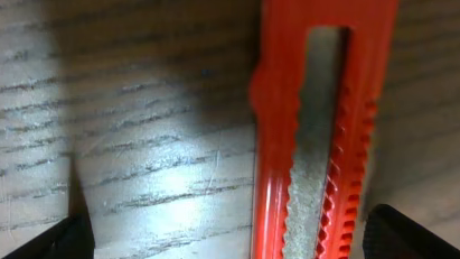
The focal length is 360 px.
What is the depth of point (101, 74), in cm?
7.8
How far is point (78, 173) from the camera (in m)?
0.088
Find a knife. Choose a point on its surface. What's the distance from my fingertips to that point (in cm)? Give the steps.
Where the fingertips would meet: pixel (215, 242), depth ~ 9.5 cm
Knife: pixel (315, 121), depth ~ 8.3 cm
Ahead = object depth - fingertip depth = 8.3 - 9.5 = -1.2 cm
Right of the fingertips ~ 2.3 cm
Down from the fingertips ~ -3.2 cm
Straight-line distance = sqrt(ahead**2 + right**2 + down**2) = sqrt((-1.2)**2 + 2.3**2 + (-3.2)**2) = 4.1 cm
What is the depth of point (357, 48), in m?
0.073
